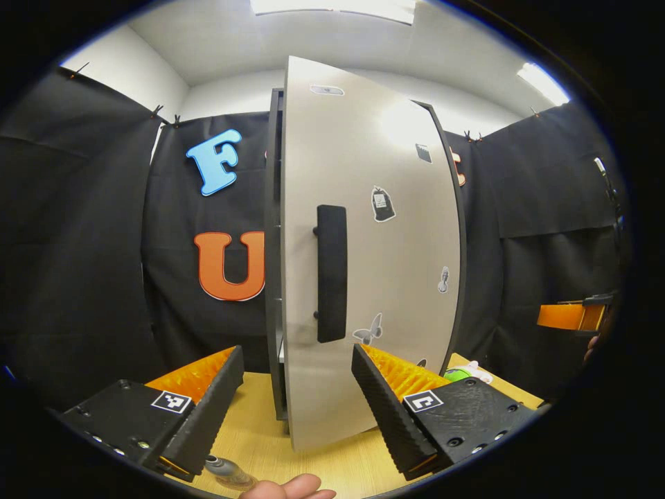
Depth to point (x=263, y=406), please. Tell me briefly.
Roughly 49.5 cm from the viewpoint.
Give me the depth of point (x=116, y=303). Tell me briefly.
Somewhere near 48.8 cm.
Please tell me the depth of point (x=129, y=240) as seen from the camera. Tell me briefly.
Its depth is about 57.0 cm.
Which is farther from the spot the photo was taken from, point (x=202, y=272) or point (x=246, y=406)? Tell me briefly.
I'd go with point (x=202, y=272).
